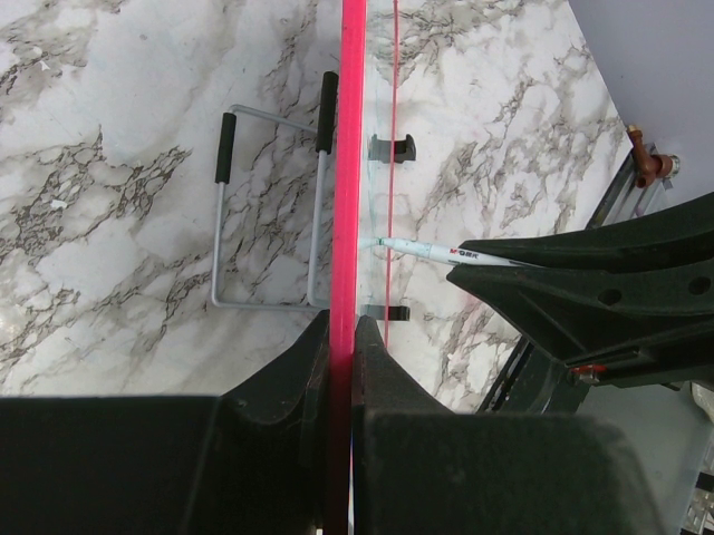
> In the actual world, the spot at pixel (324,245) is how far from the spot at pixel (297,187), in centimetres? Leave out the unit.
5.3
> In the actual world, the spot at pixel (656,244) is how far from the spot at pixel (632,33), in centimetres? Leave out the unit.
57.1
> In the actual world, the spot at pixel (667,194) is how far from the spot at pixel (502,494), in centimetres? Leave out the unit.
88.1
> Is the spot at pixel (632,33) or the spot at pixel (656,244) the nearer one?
spot at pixel (656,244)
